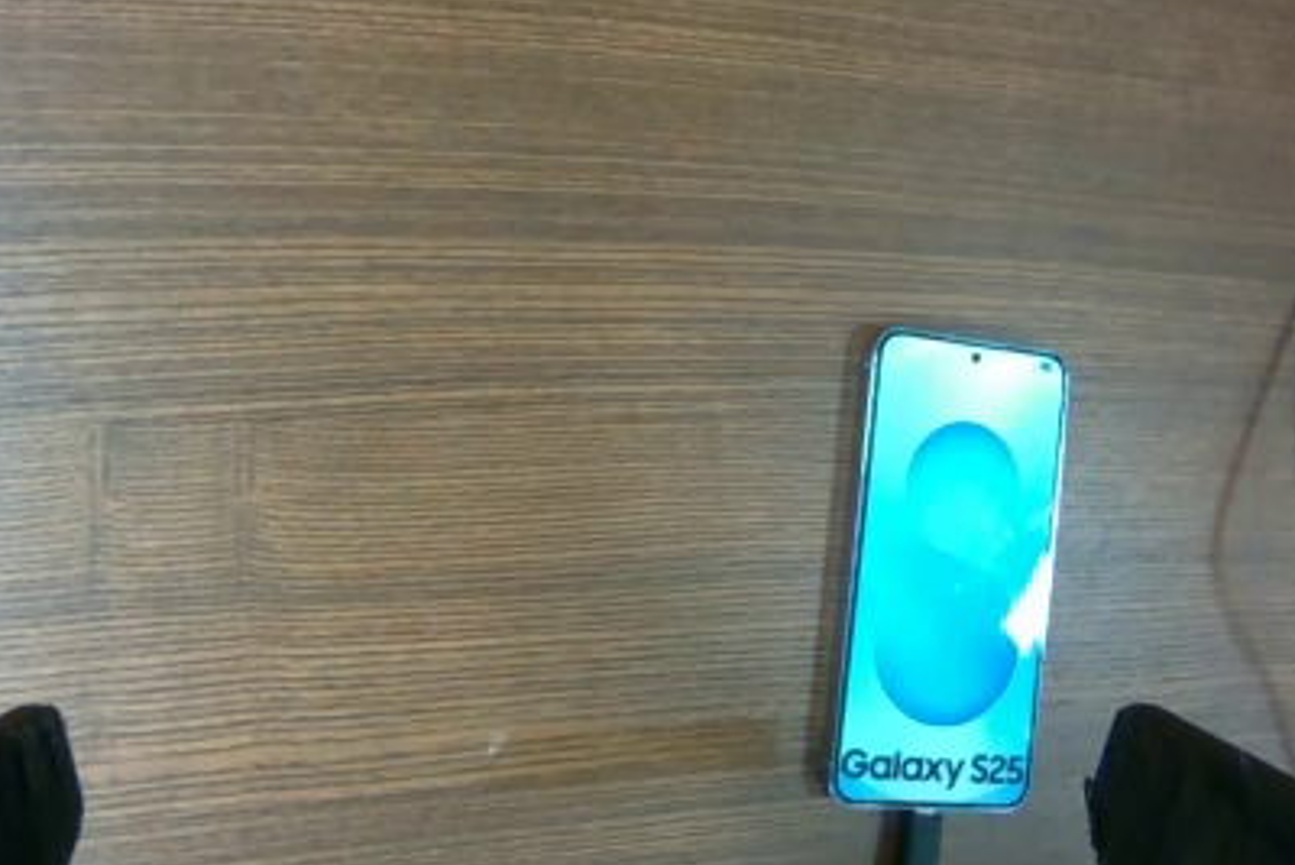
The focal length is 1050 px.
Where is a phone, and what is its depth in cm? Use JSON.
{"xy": [956, 529], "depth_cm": 32.8}
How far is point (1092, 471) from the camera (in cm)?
35.2
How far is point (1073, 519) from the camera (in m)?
0.350
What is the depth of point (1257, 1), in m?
0.378
